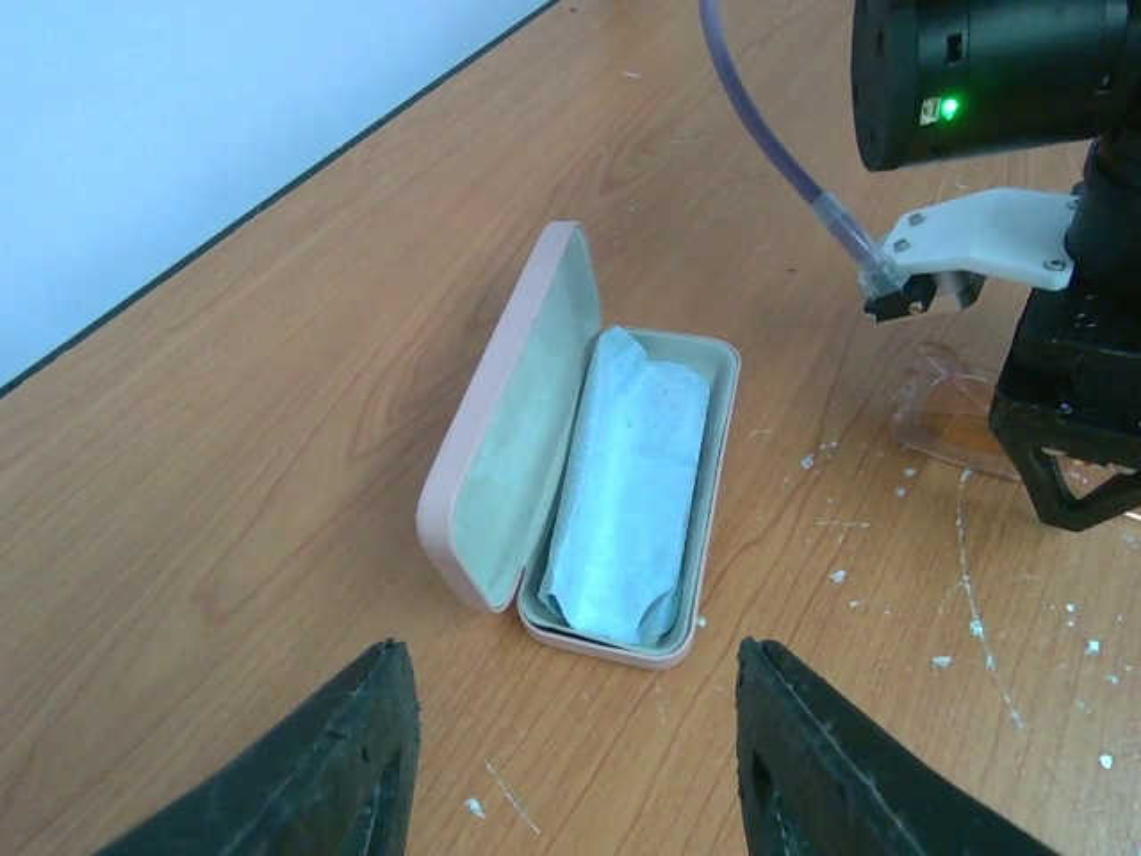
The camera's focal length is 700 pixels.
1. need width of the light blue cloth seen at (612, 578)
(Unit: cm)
Approx. 5.6 cm.
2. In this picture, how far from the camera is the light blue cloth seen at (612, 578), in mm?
Approx. 281 mm.
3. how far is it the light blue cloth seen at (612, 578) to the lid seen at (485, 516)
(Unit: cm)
Approx. 6.7 cm.
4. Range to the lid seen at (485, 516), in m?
Approx. 0.243 m.
